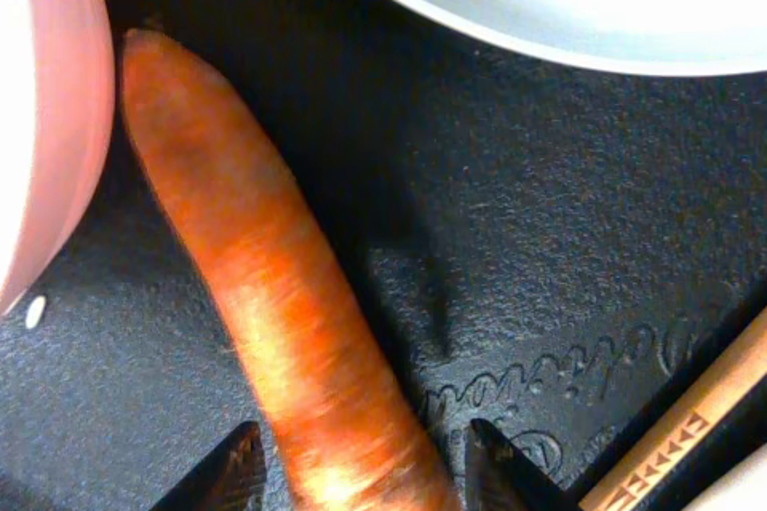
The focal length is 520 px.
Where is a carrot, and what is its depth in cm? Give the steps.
Pixel: (376, 502)
Opposite edges: (224, 322), (341, 271)
Span in pixels = √((341 − 224)² + (322 − 271)²) = 128 px
True span ≈ 2.2 cm
Depth = focal length × true span ÷ span in pixels = 520 × 2.2 ÷ 128 = 8.9 cm
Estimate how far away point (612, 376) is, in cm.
11.3
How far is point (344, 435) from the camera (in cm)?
9.1
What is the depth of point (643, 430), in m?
0.116
